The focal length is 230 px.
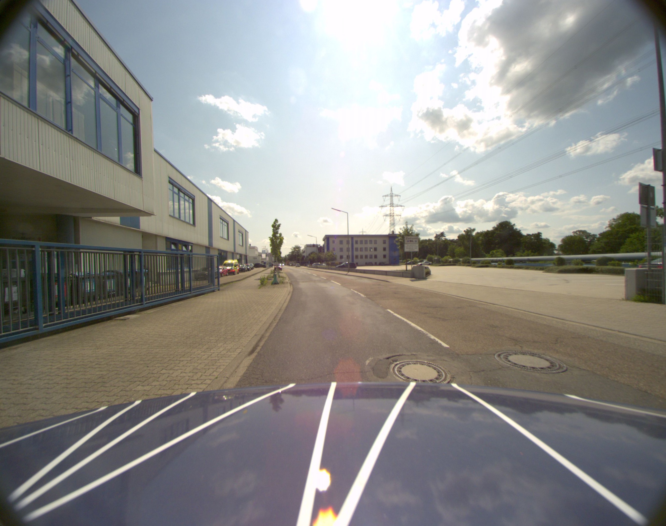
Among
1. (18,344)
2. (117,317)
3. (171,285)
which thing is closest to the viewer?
(18,344)

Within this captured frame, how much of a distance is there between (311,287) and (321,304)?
6.53m

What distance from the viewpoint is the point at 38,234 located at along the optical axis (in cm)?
1131

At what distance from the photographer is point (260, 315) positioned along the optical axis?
784 cm

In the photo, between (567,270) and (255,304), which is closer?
(255,304)

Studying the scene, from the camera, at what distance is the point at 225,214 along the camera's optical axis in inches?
1566

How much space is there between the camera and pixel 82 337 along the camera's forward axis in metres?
5.48

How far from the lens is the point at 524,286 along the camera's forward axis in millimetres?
11337

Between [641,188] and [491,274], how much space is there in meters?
16.2

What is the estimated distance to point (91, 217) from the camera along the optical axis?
11406mm

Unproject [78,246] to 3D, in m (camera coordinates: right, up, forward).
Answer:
(-12.78, 0.97, 11.67)

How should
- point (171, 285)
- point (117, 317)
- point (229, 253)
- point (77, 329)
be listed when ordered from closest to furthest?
1. point (77, 329)
2. point (117, 317)
3. point (171, 285)
4. point (229, 253)

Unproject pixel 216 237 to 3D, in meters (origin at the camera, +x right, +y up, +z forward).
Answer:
(-17.06, 4.04, 33.81)

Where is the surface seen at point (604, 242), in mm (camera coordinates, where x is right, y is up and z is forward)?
(76808, 6671, 66384)

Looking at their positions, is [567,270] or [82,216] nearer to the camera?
[82,216]

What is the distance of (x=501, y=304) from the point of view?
25.7 ft

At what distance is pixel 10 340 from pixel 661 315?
13.9 metres

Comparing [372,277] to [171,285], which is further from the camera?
[372,277]

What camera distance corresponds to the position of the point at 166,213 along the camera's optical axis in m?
19.7

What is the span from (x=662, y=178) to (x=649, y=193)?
0.78 metres

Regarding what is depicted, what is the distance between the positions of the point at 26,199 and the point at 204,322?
934cm

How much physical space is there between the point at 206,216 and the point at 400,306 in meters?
29.5

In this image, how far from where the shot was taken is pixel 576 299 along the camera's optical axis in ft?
25.8
